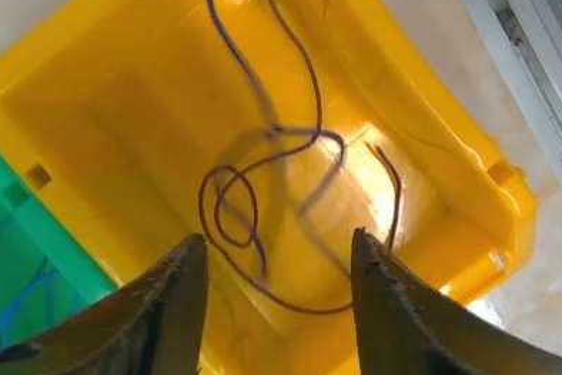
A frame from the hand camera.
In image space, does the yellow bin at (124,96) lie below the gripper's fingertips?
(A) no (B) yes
(A) no

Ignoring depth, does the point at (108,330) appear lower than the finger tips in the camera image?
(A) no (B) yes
(B) yes

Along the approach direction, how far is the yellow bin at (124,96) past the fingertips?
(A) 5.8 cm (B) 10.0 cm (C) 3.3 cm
(B) 10.0 cm

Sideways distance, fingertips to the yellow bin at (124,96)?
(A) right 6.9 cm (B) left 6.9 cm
(B) left 6.9 cm

